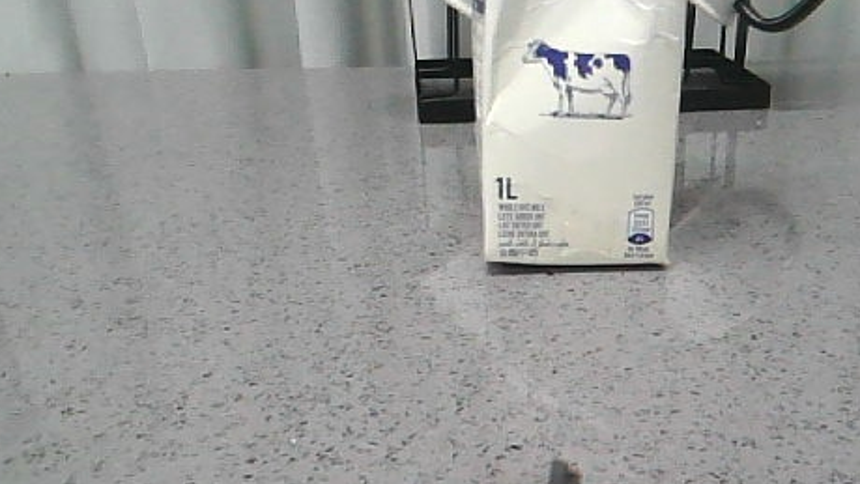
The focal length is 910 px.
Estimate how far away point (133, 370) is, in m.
0.297
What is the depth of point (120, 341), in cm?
31.5
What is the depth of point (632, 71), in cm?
32.3
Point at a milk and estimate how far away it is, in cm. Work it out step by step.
Position in the image: (578, 12)
Edges: (477, 99), (677, 99)
Size in the image = 677 - 477 = 200 px
Physical size: about 7.2 cm
Depth = focal length * physical size / size in the image = 910 * 7.2 / 200 = 32.8 cm
